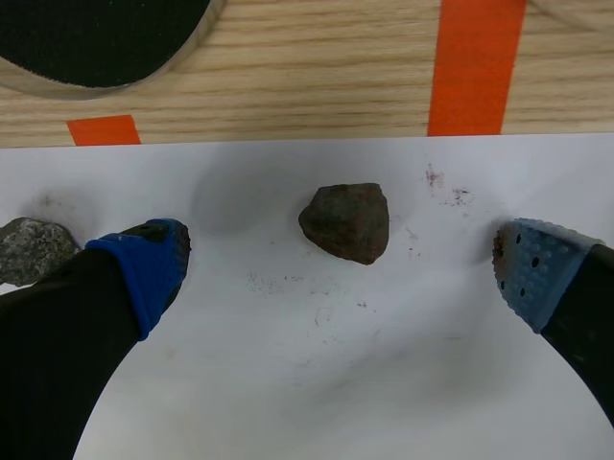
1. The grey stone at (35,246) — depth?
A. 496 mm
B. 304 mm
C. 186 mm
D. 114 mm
D. 114 mm
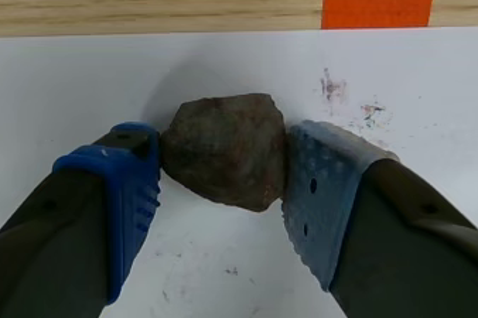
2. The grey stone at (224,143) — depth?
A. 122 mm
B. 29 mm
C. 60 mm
A. 122 mm
